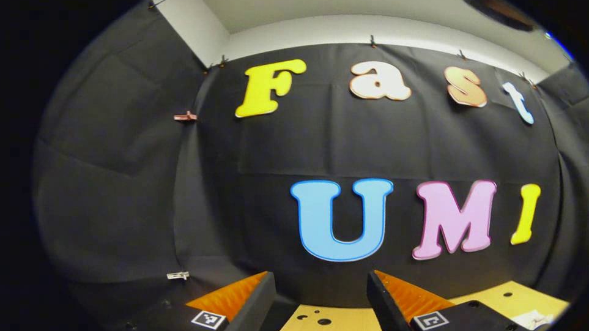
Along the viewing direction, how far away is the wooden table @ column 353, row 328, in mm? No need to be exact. 315mm.
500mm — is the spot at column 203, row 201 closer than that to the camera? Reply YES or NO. NO.
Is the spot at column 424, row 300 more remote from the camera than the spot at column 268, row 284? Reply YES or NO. NO.
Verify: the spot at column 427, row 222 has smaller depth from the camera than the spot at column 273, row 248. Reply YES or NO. YES.
